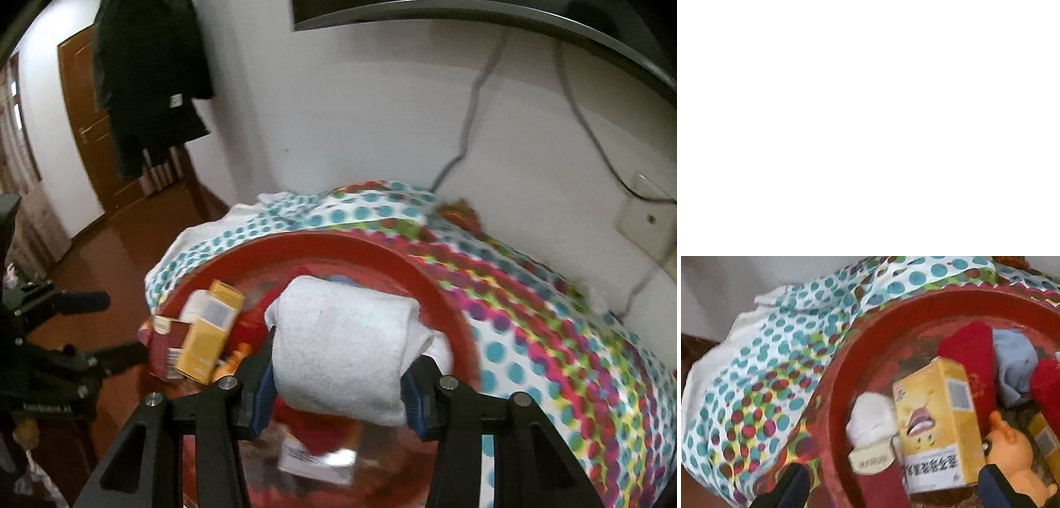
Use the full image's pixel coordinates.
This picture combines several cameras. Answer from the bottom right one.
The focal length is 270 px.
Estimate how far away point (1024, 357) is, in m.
0.228
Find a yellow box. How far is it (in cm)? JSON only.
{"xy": [936, 427], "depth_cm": 17.2}
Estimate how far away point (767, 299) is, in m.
0.584
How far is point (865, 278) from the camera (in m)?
0.415
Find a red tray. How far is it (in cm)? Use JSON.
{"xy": [985, 300], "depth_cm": 30.0}
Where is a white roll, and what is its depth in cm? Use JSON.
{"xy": [873, 418], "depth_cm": 20.6}
